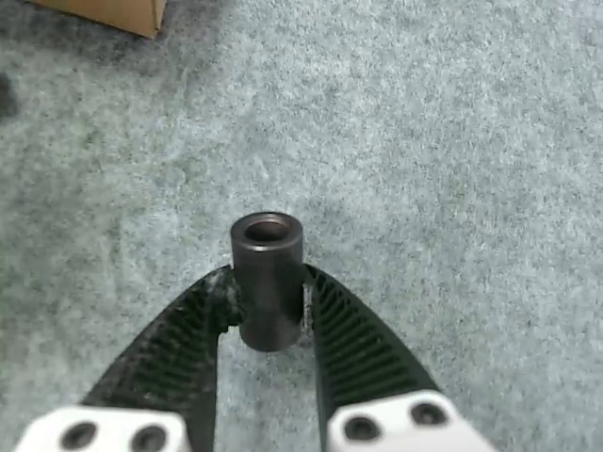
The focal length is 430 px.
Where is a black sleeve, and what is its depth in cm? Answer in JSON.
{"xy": [268, 273], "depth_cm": 11.4}
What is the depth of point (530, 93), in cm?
20.7
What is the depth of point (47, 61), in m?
0.152
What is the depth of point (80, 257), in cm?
14.3
